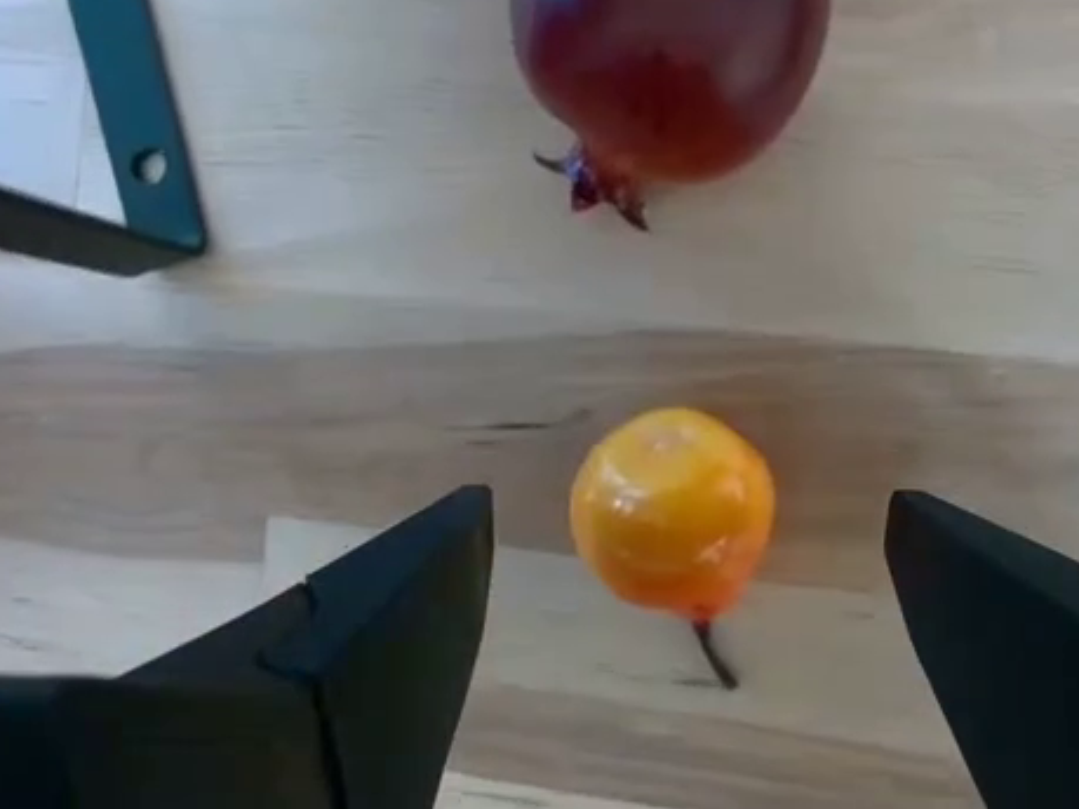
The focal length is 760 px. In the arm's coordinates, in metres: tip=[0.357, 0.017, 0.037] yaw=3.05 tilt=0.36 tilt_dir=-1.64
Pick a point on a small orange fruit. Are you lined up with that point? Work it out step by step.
Small orange fruit: at (673, 511)
Where the gripper would land: (684, 523)
Gap right in the image ≈ -0.002 m
Gap up in the image ≈ 0.002 m
Image right, in the arm's axes = (cos(yaw), sin(yaw)) = (cos(3.05), sin(3.05)) = (-0.996, 0.091)
Image up, in the arm's axes = (-sin(yaw), cos(yaw)) = (-0.091, -0.996)
Move = gap right * image right + gap up * image up = -0.002 * (-0.996, 0.091) + 0.002 * (-0.091, -0.996) = (0.002, -0.002) m
Goal = tip + move = (0.357, 0.017) + (0.002, -0.002) = (0.359, 0.015) m
Length of the move = sqrt(0.002^2 + (-0.002)^2) = 0.003 m
Lined up (within 0.02 m)? 0.003 < 0.02, so yes
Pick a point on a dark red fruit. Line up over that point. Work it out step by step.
Dark red fruit: at (668, 59)
Where the gripper would land: (684, 523)
Gap right in the image ≈ -0.003 m
Gap up in the image ≈ 0.065 m
Image right, in the arm's axes = (cos(yaw), sin(yaw)) = (cos(3.05), sin(3.05)) = (-0.996, 0.091)
Image up, in the arm's axes = (-sin(yaw), cos(yaw)) = (-0.091, -0.996)
Move = gap right * image right + gap up * image up = -0.003 * (-0.996, 0.091) + 0.065 * (-0.091, -0.996) = (-0.003, -0.065) m
Goal = tip + move = (0.357, 0.017) + (-0.003, -0.065) = (0.354, -0.048) m
Length of the move = sqrt((-0.003)^2 + (-0.065)^2) = 0.065 m
Lined up before the move (within 0.02 m)? 0.065 >= 0.02, so no
